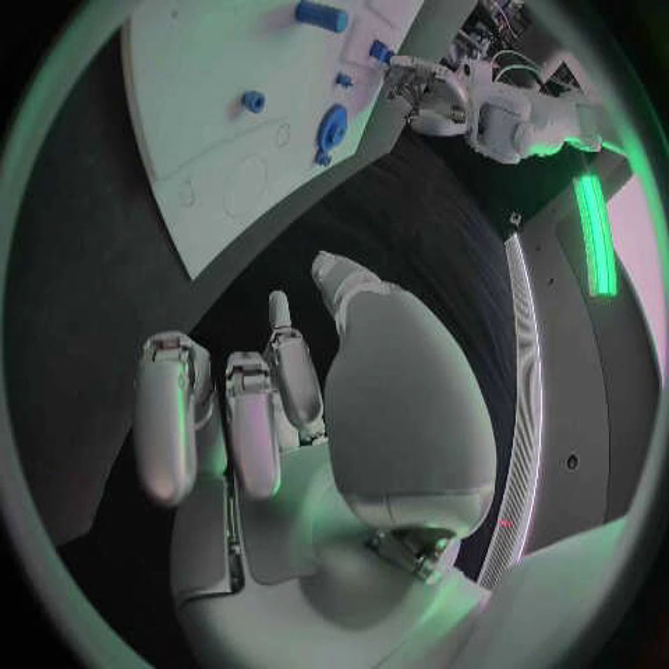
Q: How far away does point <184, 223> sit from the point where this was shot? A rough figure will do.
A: 13 cm
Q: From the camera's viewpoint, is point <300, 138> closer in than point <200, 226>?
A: no
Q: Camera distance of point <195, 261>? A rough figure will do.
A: 17 cm
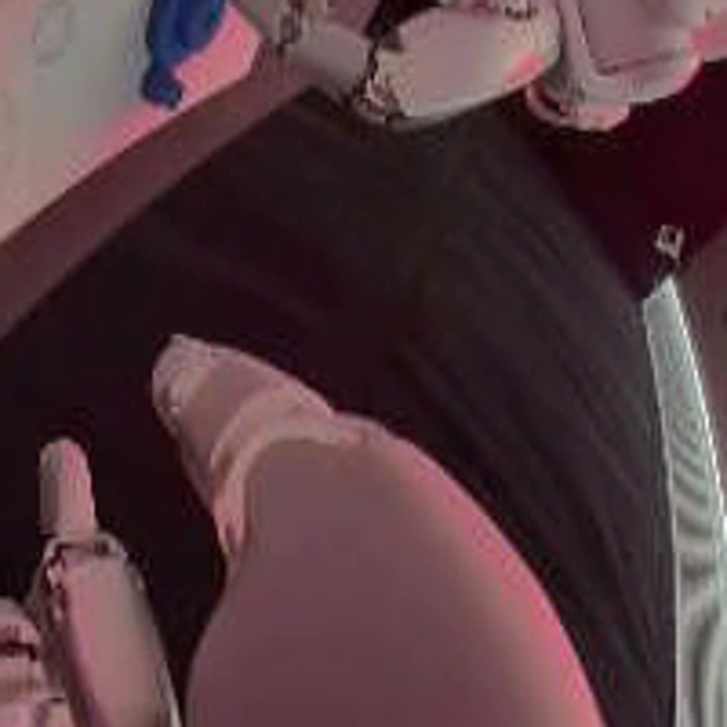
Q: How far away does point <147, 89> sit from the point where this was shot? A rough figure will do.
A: 27 cm
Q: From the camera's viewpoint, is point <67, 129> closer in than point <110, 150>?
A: yes
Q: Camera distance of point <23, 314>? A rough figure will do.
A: 28 cm
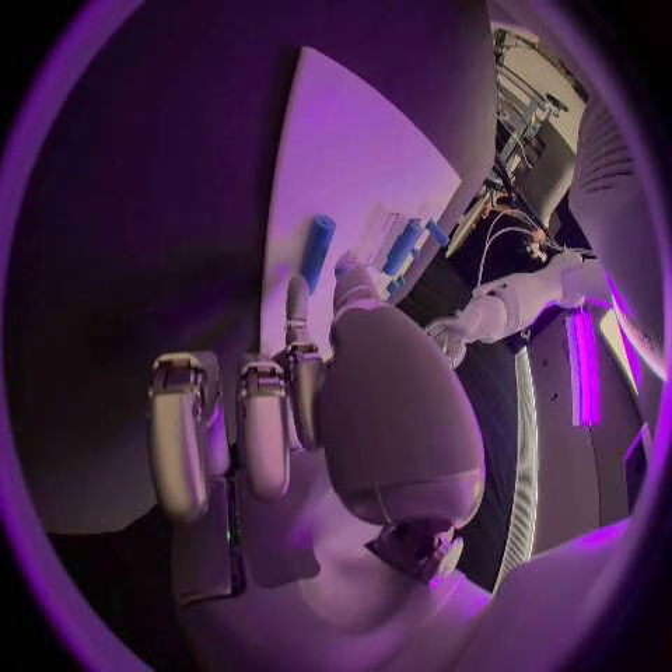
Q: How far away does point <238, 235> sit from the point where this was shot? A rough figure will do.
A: 9 cm
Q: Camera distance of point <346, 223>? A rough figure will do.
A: 14 cm
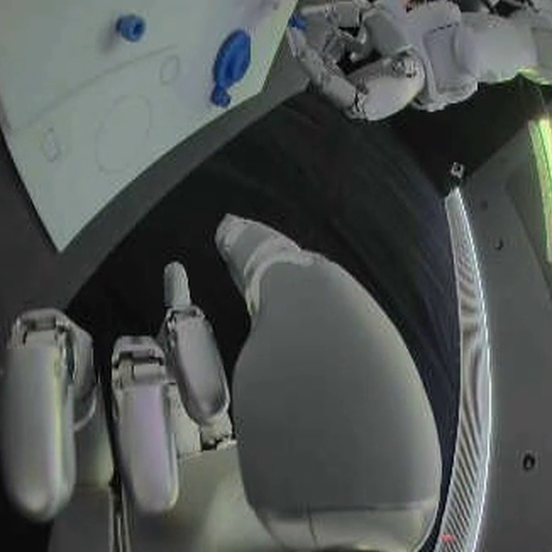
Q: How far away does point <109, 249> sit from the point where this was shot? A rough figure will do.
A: 24 cm
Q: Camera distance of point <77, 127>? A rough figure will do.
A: 11 cm
